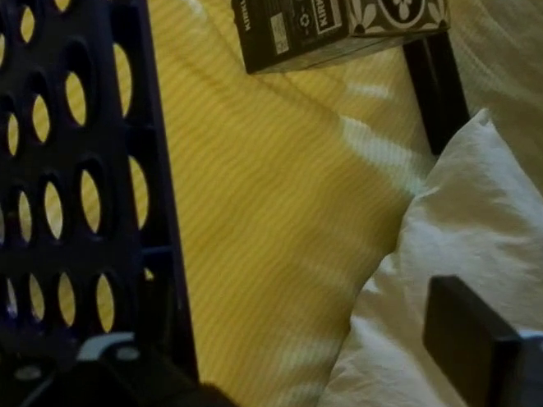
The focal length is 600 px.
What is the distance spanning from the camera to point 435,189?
0.585 meters

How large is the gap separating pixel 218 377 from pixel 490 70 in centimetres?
53.0

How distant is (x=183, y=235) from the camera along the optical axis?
459 millimetres

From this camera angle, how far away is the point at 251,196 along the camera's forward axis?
0.507 meters

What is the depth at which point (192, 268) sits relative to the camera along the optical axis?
18.21 inches

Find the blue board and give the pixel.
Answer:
(61, 152)

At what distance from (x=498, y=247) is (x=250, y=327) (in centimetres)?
21.5

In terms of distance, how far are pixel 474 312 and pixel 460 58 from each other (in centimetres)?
65.3

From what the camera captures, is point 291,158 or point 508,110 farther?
point 508,110

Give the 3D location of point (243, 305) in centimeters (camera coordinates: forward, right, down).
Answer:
(49.2, -2.4, 8.4)

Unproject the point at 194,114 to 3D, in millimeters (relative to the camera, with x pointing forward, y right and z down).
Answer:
(473, -61, -70)

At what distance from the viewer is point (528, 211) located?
0.528 meters

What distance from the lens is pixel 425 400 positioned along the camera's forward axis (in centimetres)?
50.2

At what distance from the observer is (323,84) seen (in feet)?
1.891

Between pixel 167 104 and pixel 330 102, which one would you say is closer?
pixel 167 104

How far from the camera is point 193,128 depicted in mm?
472

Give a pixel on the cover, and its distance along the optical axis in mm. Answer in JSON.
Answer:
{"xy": [256, 217], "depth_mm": 508}

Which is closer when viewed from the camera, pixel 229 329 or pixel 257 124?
pixel 229 329

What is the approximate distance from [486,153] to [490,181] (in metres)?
0.031
